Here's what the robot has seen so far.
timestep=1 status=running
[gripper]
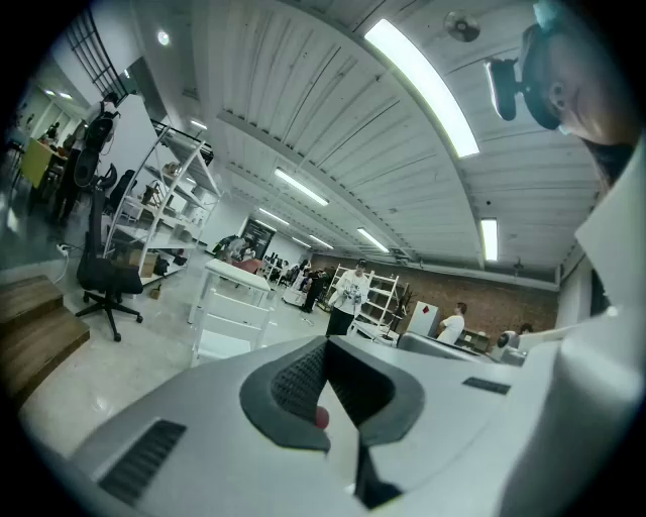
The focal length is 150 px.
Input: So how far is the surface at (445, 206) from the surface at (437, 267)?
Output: 6.7 feet
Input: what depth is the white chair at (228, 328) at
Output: 2.5 feet
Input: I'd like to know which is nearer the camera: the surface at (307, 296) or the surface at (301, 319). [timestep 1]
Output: the surface at (301, 319)
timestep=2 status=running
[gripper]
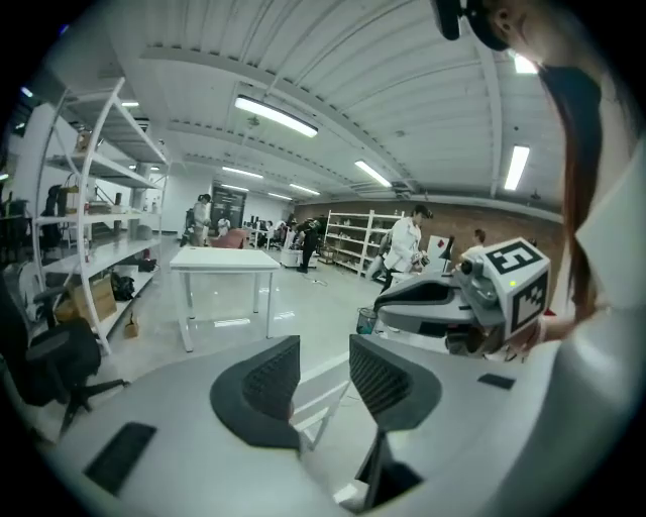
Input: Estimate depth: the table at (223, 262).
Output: 3.4 feet
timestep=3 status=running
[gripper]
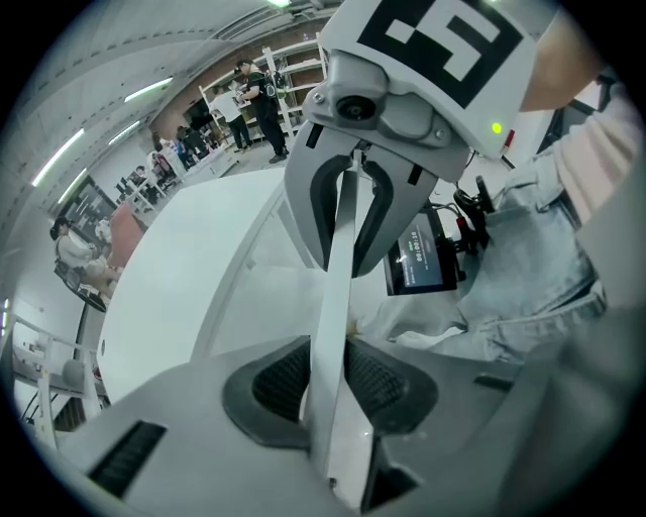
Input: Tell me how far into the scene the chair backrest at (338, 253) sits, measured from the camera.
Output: 0.4 feet
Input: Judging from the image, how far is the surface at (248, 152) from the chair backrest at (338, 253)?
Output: 13.2 feet
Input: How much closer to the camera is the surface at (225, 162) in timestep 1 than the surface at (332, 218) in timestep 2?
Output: 7.6 feet
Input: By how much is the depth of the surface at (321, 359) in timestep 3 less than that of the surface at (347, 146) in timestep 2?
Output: 8.6 feet
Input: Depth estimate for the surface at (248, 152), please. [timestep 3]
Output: 9.3 feet
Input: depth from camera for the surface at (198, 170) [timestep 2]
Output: 12.8 feet
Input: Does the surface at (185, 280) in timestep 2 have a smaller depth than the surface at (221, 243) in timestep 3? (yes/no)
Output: no
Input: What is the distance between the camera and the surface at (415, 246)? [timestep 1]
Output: 13.0 feet
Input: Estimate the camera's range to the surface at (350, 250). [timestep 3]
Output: 0.4 feet
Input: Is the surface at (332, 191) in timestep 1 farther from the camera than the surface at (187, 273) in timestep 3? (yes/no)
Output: yes
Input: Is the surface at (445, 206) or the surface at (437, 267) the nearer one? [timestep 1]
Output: the surface at (445, 206)
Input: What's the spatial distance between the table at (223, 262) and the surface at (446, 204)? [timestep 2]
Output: 15.9 feet
